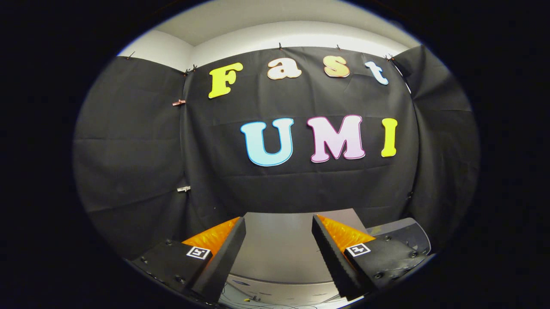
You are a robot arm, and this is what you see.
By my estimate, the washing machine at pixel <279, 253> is 256mm from the camera.
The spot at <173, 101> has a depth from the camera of 740mm.
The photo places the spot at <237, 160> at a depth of 871mm.
